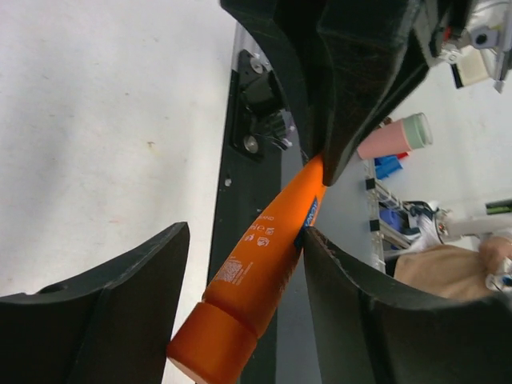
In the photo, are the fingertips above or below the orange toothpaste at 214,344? above
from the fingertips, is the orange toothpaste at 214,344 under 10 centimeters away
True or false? true
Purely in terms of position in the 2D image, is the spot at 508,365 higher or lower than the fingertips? lower
